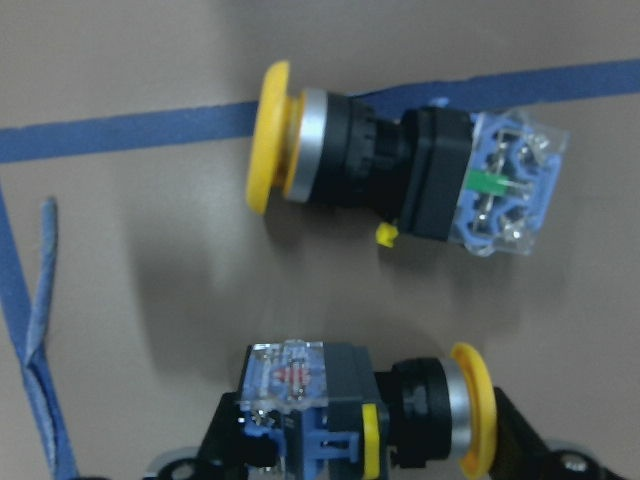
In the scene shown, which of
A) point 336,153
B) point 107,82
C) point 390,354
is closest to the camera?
point 336,153

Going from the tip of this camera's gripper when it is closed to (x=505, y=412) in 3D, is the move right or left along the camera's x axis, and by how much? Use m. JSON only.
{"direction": "right", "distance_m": 0.040}

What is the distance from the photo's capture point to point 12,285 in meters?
0.148

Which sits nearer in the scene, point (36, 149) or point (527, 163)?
point (527, 163)

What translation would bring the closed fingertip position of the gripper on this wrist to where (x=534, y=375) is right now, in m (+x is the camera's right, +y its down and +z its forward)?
(0.062, -0.010, 0.003)

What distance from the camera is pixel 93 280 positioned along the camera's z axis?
0.149m

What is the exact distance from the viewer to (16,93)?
0.443ft

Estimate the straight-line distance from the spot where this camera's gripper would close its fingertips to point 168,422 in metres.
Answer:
0.067

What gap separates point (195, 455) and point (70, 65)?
0.114 meters

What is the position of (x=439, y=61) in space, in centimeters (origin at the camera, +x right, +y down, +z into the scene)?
(3.5, -5.4, 13.8)

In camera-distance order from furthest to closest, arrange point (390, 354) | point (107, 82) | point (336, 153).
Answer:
point (390, 354) → point (107, 82) → point (336, 153)

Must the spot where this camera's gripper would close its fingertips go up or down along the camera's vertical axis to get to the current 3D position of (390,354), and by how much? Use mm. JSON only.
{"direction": "up", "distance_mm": 19}

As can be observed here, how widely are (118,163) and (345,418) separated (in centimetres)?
10.0

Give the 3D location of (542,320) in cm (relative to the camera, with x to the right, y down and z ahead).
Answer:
(7.5, 2.7, 15.9)

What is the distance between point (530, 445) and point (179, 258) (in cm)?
11.4

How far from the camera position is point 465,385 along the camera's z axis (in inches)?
5.27

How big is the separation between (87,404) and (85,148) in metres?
0.087

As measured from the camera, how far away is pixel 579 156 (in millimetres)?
146

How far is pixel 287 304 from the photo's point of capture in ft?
0.504

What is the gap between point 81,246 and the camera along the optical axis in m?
0.146

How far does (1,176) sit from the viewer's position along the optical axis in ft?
0.461

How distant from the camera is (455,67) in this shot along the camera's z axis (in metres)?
0.139

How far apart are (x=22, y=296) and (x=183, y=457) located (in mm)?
80

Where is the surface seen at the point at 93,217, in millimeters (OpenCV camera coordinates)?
(-71, -8, 144)

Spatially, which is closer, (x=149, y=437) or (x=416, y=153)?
(x=416, y=153)

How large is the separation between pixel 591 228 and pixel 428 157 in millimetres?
74
